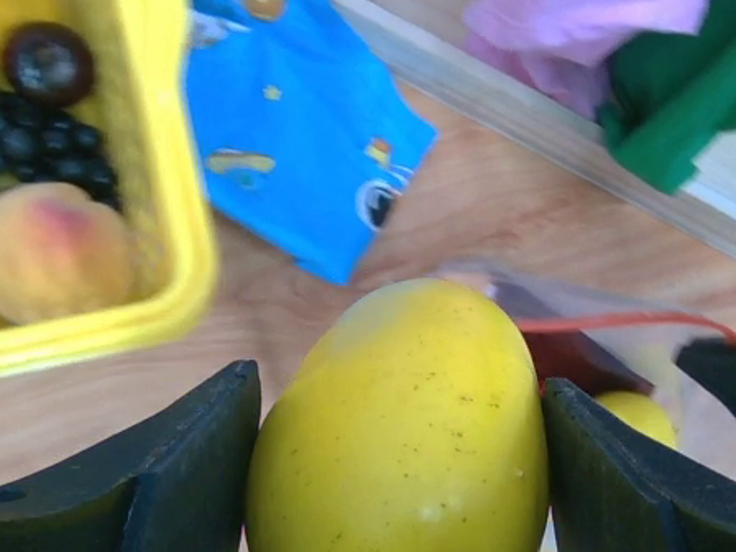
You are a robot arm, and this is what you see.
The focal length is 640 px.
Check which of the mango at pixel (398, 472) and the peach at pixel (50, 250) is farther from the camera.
the peach
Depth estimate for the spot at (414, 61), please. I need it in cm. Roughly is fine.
Maybe 49cm.
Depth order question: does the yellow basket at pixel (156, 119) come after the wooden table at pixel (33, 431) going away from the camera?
Nope.
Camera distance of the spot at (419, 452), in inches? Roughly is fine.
It's about 4in away.
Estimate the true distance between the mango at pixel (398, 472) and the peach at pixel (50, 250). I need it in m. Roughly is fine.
Somewhere around 0.27m.
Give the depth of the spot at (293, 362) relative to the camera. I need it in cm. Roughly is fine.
46cm.
